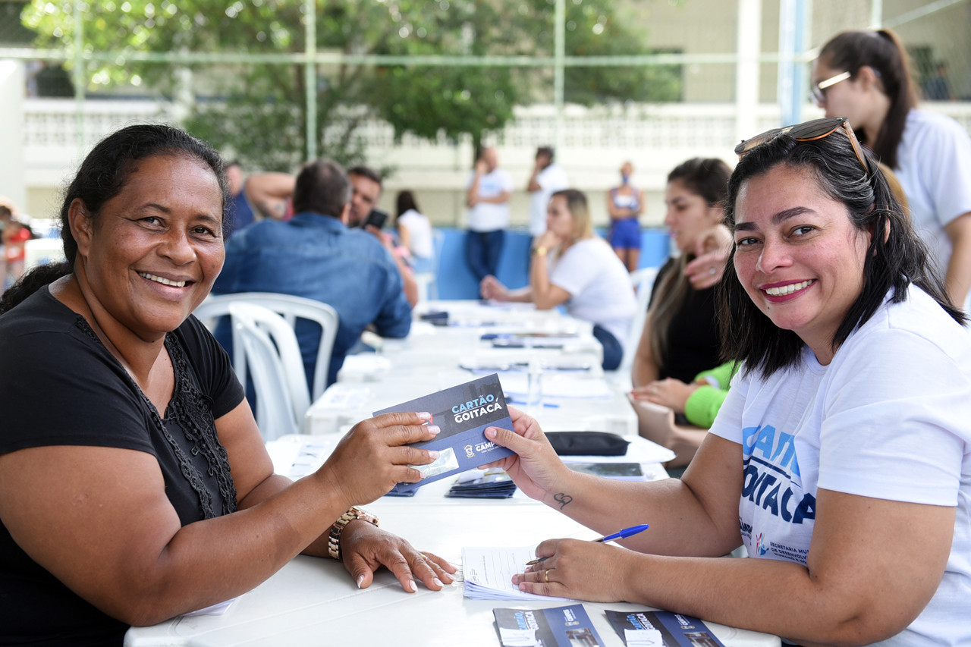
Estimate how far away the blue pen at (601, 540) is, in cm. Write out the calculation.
Edges: (527, 562), (648, 526)
Physical size across the view ~ 23.6 cm
Size in the image = sqrt((648 - 527)**2 + (562 - 526)**2) = 126 px
Focal length ~ 840 px
Depth = focal length * physical size / size in the image = 840 * 23.6 / 126 = 157.3 cm
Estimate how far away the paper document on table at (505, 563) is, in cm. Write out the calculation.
Edges: (462, 549), (571, 600)
Physical size across the view ~ 21.6 cm
Size in the image = sqrt((571 - 462)**2 + (600 - 549)**2) = 120 px
Depth = focal length * physical size / size in the image = 840 * 21.6 / 120 = 151.2 cm
